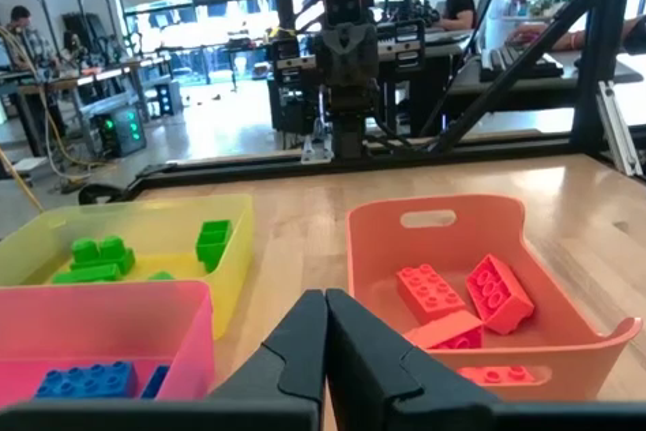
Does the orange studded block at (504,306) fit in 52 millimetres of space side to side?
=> yes
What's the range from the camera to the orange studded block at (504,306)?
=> The camera is 313 millimetres from the orange studded block at (504,306).
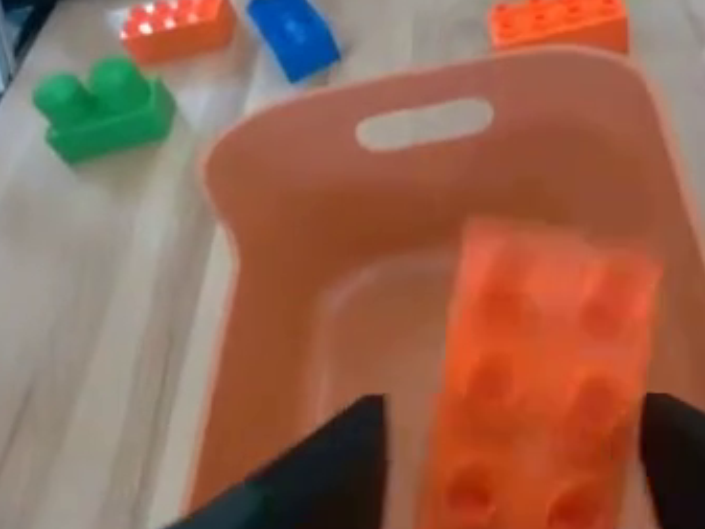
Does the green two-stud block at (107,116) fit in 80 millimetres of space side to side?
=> yes
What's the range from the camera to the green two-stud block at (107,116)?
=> The camera is 353 millimetres from the green two-stud block at (107,116).
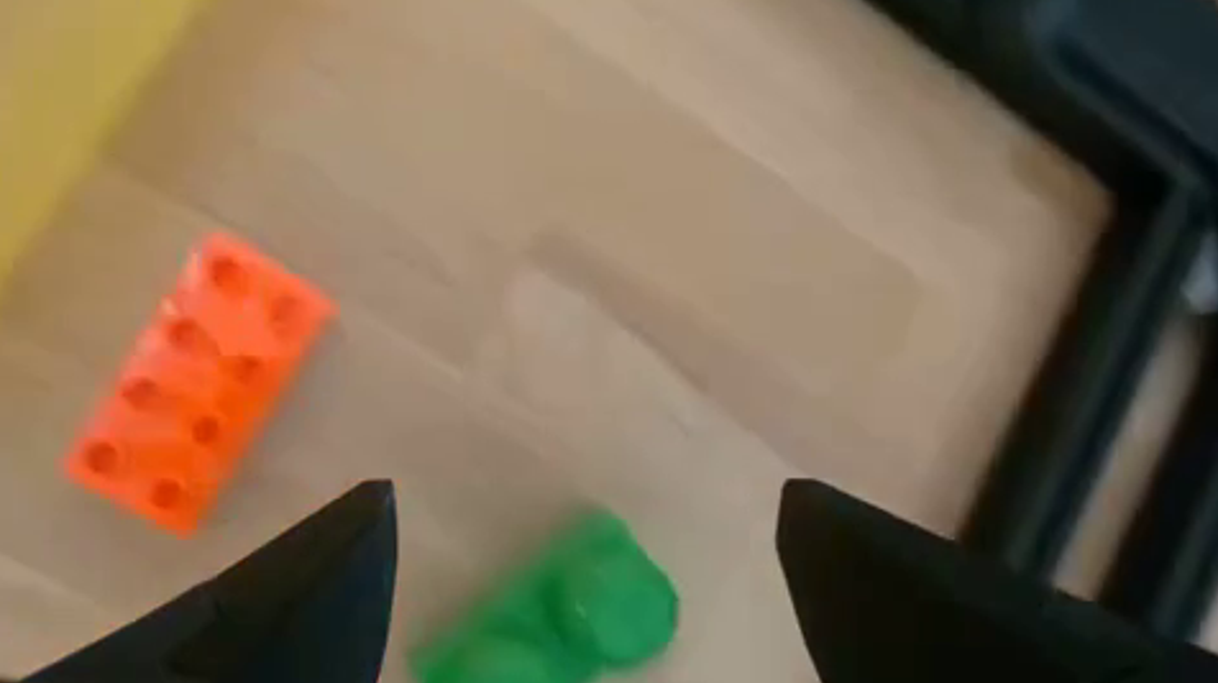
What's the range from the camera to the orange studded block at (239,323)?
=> The camera is 181 millimetres from the orange studded block at (239,323).
